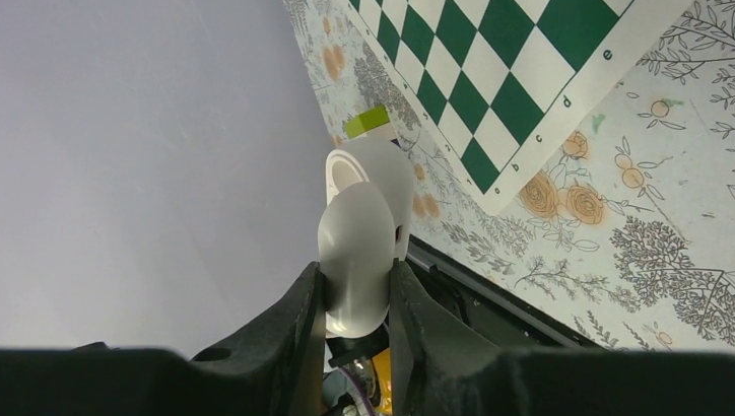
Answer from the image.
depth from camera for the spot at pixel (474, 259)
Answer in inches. Approximately 17.3 in.
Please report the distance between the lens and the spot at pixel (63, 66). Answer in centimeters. Estimated at 64.0 cm.
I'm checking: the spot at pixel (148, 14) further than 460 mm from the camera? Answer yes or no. yes
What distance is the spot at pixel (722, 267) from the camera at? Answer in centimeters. 21.0 cm or so.
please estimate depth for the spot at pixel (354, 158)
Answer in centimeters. Somewhere near 13.4 cm.
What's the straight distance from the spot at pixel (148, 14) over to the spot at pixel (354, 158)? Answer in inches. Roughly 27.1 in in a straight line.
